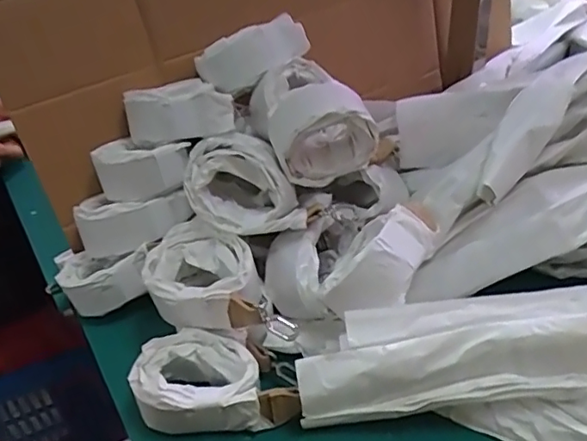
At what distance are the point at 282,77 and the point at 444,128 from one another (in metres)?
0.17

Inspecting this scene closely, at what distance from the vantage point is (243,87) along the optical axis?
600 millimetres

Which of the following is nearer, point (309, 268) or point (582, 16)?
point (309, 268)

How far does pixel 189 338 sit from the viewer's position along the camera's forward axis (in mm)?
491

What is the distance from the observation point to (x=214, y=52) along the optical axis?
0.58 m

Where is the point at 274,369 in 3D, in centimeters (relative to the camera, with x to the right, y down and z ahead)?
(-1.7, 13.3, 50.5)

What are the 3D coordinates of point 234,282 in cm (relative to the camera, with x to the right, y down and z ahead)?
(-5.0, 5.3, 47.8)

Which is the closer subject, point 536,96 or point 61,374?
point 536,96

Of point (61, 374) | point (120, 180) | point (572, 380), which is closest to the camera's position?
point (572, 380)

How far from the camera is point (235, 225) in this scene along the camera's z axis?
52.7 cm

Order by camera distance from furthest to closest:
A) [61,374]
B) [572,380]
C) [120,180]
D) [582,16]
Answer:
[582,16] → [61,374] → [120,180] → [572,380]

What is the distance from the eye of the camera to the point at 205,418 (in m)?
0.45

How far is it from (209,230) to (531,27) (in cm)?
78.6

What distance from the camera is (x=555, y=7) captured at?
41.92 inches

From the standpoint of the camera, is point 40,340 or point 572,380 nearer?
point 572,380

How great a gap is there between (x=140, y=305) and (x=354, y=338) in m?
0.25

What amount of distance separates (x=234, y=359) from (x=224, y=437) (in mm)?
64

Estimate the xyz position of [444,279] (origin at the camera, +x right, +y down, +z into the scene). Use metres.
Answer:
(0.136, 0.053, 0.509)

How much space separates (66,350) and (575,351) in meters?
0.88

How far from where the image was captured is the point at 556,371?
1.405ft

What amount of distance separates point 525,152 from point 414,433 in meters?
0.26

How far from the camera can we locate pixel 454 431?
458 millimetres

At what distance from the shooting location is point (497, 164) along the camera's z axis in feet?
1.60
